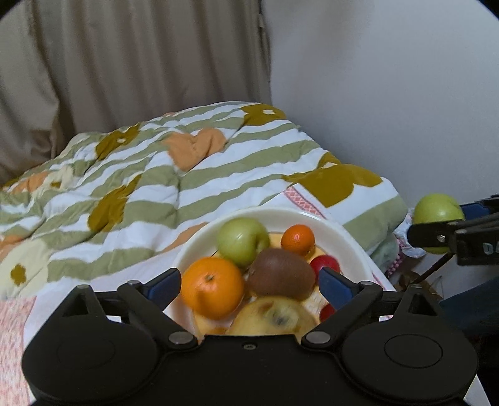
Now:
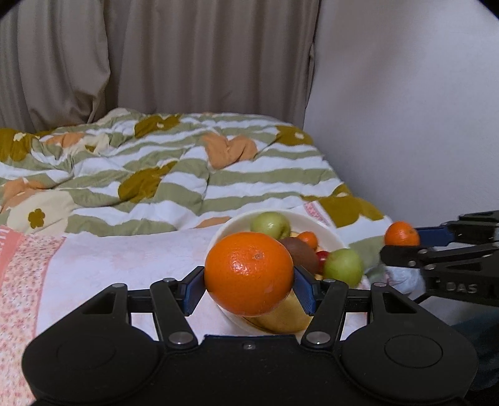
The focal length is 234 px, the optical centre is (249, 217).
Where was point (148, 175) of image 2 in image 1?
[113, 198]
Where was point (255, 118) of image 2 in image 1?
[218, 105]
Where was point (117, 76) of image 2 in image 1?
[68, 103]
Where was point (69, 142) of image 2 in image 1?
[34, 184]
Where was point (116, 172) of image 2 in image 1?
[83, 204]
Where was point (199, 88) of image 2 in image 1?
[153, 91]
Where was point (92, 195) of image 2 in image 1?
[64, 236]
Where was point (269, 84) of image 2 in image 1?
[225, 68]
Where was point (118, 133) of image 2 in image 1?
[79, 161]
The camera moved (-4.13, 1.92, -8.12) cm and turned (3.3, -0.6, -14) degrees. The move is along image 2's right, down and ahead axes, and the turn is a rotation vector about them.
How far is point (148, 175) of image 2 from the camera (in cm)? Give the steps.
In image 1: (113, 198)
Lens distortion: too large to triangulate
Depth by eye ≈ 67.9 cm
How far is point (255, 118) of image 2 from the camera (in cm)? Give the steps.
In image 1: (218, 105)
Lens distortion: too large to triangulate
Depth by eye ≈ 116.2 cm
